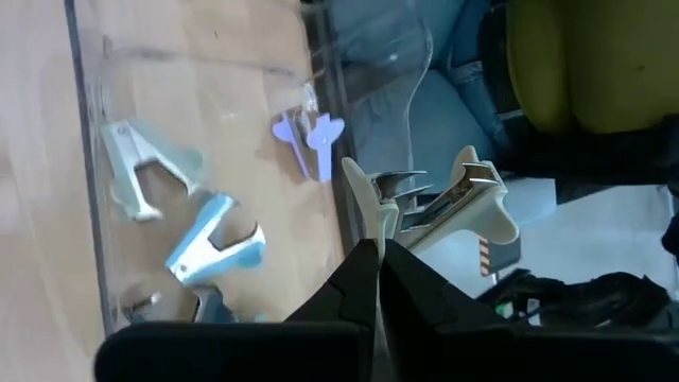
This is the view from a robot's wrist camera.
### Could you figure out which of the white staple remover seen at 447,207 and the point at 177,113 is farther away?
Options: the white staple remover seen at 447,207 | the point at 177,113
the point at 177,113

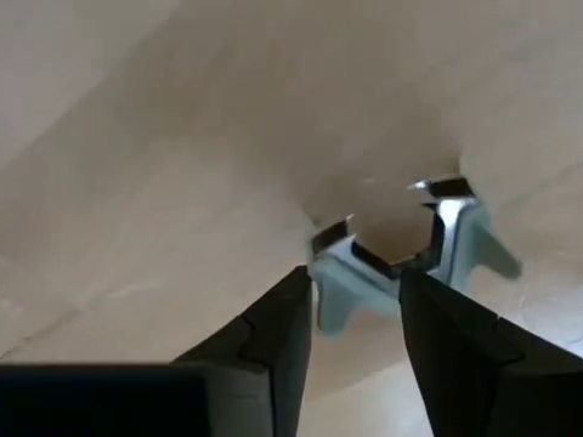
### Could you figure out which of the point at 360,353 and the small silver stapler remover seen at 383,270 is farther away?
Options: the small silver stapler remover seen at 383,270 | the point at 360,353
the point at 360,353

